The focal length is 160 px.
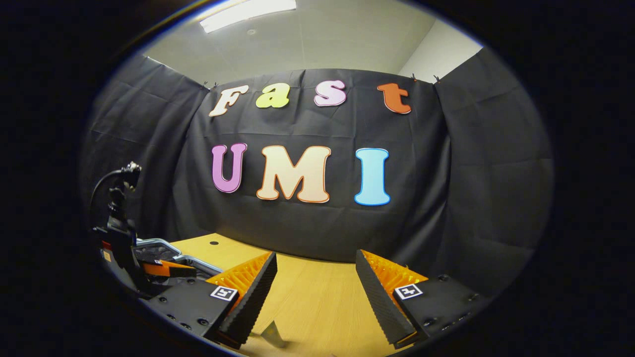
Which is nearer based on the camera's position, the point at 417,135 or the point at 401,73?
the point at 417,135

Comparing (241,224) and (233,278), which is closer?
(233,278)

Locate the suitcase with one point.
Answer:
(163, 250)

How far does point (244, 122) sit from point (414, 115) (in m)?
1.015

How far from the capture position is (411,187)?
68.3cm

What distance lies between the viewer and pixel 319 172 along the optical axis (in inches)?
29.55

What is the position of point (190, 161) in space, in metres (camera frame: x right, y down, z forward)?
(-0.874, -0.168, 0.823)

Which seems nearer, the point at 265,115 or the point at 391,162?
the point at 391,162

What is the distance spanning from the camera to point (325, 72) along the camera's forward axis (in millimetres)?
831

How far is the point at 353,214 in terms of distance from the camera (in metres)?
0.706

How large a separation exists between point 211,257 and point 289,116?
0.915m

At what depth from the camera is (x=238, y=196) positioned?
0.770 meters

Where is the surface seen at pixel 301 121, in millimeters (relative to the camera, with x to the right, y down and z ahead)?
(-91, -375, 797)

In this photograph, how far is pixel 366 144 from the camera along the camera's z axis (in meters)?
0.743

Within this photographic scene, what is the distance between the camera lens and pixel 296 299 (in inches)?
15.33

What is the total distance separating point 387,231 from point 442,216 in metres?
0.357

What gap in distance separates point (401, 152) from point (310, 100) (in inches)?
23.55

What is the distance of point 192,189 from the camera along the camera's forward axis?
79.6 cm
